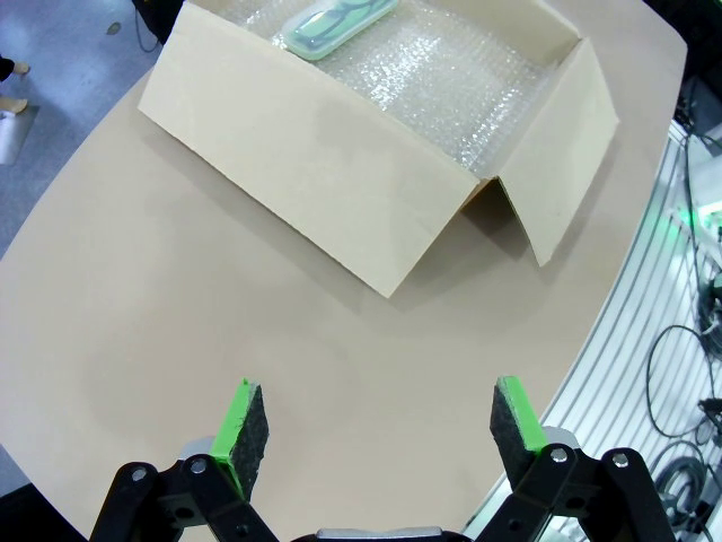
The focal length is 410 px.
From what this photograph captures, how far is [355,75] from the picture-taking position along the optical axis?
0.419 m

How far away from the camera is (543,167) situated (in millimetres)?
333

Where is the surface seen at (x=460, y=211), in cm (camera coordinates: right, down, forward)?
(10.4, -6.8, 41.4)

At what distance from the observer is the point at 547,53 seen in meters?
0.413

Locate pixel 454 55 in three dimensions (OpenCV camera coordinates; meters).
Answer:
(0.113, -0.267, 0.436)

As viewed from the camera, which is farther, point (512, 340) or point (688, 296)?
point (688, 296)

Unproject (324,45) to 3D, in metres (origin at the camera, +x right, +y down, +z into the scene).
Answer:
(-0.040, -0.254, 0.400)

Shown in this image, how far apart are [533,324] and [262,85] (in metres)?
0.354

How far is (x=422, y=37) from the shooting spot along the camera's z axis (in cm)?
43.7

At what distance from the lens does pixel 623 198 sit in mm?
437

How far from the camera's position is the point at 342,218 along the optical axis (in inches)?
13.75

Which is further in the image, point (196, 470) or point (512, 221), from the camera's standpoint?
point (512, 221)

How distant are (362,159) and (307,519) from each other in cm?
33.8

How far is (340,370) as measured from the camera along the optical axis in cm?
37.6

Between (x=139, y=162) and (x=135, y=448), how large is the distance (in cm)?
30.1

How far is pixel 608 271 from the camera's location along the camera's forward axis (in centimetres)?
41.8

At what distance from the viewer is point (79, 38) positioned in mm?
1442

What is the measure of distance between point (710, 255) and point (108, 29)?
2.407 m

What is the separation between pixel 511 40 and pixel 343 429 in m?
0.492

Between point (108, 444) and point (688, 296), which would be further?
point (688, 296)

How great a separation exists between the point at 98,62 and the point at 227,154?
5.742ft

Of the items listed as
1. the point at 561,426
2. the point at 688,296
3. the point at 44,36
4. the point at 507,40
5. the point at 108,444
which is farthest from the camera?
the point at 44,36

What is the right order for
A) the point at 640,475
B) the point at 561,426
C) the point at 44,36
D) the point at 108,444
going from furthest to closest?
the point at 44,36
the point at 561,426
the point at 108,444
the point at 640,475
